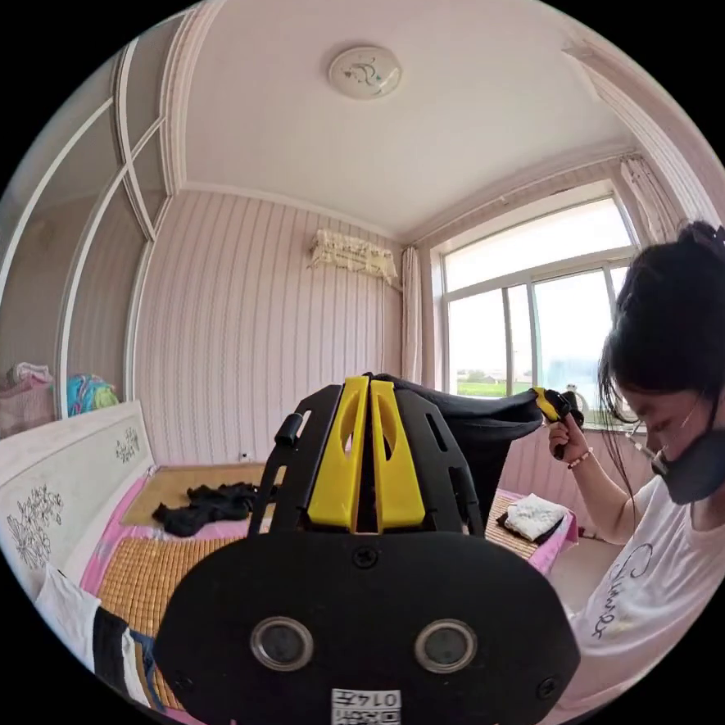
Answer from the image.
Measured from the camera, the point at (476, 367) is 2.60 meters away.
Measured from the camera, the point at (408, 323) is 3.07 meters away.
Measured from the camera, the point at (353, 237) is 2.88 meters away.
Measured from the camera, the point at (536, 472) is 1.64 meters away.
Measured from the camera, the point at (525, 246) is 2.09 meters away.
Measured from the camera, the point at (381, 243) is 3.11 meters away.
